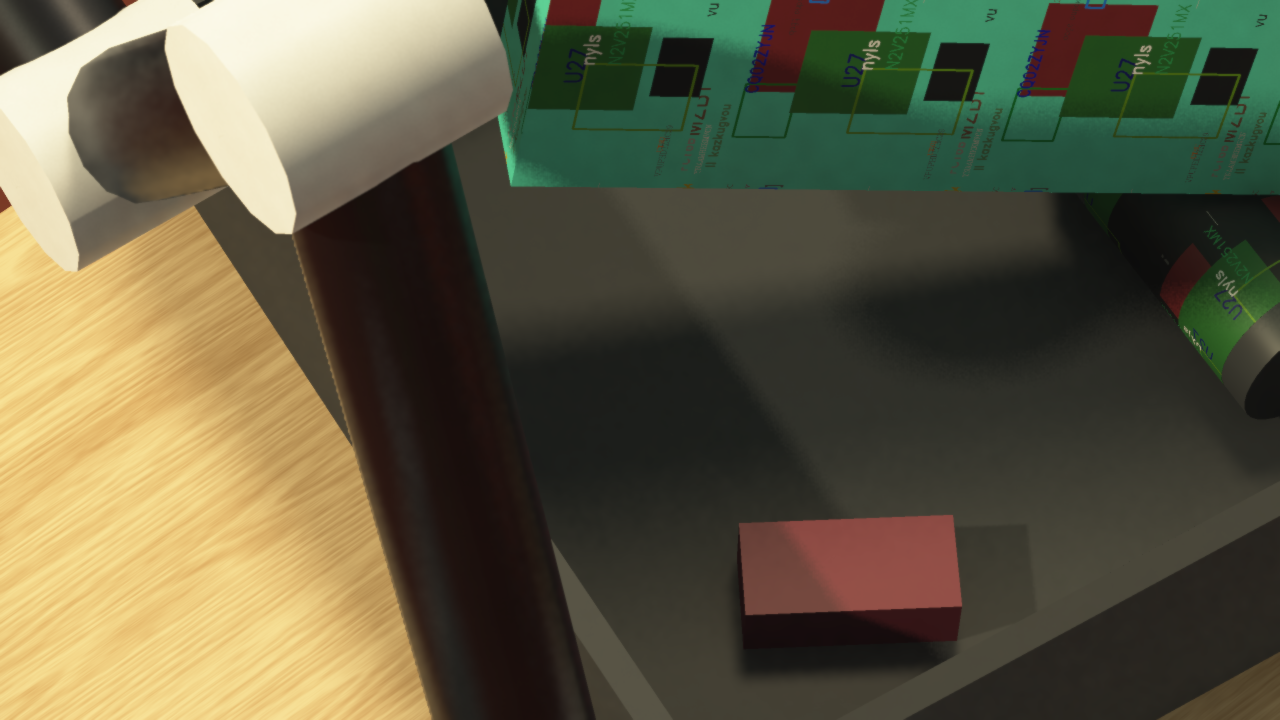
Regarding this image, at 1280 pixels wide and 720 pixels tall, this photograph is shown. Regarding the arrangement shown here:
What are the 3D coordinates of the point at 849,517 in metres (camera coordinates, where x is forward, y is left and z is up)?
(1.744, -0.080, -0.060)

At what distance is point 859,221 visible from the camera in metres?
1.814

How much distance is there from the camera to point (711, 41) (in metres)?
1.633

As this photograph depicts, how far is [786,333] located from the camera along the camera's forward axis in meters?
1.787

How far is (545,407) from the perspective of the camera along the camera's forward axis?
5.800 ft

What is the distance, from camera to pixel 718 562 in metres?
1.733

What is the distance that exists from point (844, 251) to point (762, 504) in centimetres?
12.0

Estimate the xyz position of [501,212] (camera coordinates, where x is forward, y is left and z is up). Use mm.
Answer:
(1815, 55, 58)

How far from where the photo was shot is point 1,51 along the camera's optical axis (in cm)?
147.3

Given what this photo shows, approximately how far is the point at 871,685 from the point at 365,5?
21.02 inches

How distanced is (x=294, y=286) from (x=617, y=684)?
240 mm

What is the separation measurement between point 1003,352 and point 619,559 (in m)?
0.176

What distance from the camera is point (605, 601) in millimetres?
1724

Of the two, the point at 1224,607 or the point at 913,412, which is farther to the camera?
the point at 913,412

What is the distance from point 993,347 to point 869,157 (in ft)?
0.421

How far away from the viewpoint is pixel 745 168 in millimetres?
1685

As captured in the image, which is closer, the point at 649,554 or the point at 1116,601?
the point at 1116,601

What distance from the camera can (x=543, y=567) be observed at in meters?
1.403

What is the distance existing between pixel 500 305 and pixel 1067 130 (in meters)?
0.242

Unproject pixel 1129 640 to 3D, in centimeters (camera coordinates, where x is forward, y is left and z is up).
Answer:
(162.6, -17.3, -9.9)

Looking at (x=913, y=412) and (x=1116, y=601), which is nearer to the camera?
(x=1116, y=601)
